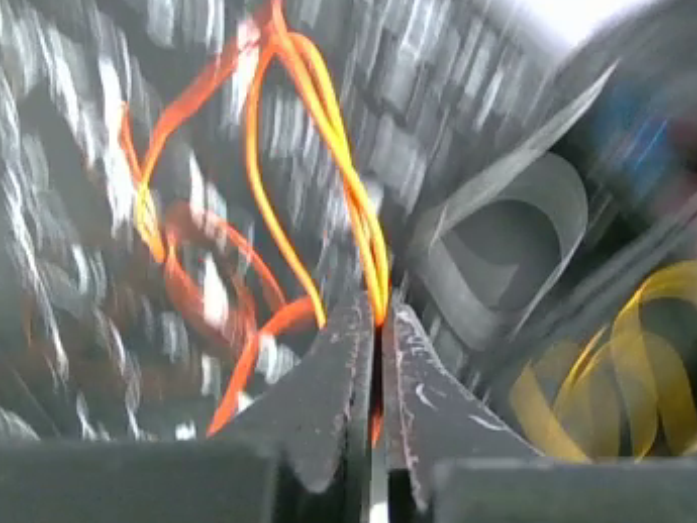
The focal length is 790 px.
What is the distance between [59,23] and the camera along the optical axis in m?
0.56

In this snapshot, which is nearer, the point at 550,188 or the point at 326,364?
the point at 326,364

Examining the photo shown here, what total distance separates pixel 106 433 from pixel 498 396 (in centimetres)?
42.1

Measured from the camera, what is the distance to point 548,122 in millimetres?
585

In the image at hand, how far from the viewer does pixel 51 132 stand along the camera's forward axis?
52.8cm

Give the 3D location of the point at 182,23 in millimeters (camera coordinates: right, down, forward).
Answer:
(-122, -176, 579)

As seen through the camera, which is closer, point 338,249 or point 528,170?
point 338,249

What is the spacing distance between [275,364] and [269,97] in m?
0.20

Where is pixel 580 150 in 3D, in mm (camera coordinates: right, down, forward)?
(176, -84, 584)

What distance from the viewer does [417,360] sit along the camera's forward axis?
113 millimetres

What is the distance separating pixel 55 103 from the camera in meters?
0.54

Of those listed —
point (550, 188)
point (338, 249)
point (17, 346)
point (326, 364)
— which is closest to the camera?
point (326, 364)

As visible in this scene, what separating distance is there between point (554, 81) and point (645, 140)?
0.419 feet

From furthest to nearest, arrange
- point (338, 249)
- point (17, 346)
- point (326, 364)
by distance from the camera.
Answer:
point (338, 249) > point (17, 346) > point (326, 364)

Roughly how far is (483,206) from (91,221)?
277mm

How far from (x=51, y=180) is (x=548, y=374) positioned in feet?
1.17

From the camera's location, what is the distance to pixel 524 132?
610 mm

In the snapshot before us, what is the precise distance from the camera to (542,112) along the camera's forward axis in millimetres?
585

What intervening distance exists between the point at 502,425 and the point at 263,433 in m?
0.03

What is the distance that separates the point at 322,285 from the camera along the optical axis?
54.0cm

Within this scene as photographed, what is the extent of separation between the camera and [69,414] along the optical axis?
47.5 cm

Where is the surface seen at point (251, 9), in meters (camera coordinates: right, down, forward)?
(-0.074, -0.193, 0.598)

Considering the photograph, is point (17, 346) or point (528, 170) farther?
point (528, 170)
